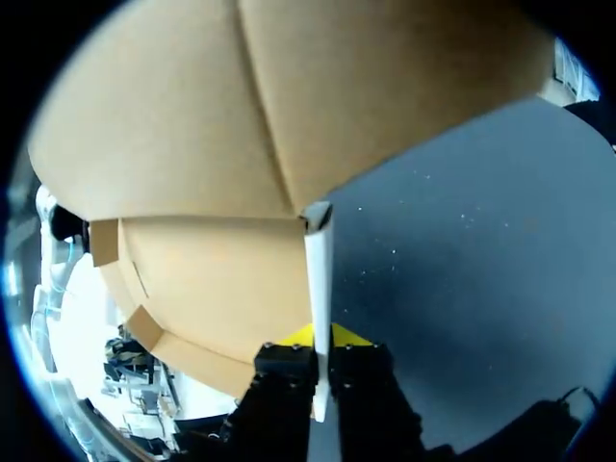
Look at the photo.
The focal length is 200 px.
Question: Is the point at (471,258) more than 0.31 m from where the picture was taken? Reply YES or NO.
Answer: NO.

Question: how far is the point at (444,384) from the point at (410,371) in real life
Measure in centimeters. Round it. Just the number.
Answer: 4

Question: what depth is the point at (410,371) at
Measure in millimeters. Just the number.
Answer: 149

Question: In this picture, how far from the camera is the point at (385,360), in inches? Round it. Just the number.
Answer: 3

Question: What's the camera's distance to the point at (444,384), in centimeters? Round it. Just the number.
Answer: 13

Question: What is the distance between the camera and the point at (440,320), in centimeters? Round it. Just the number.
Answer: 15

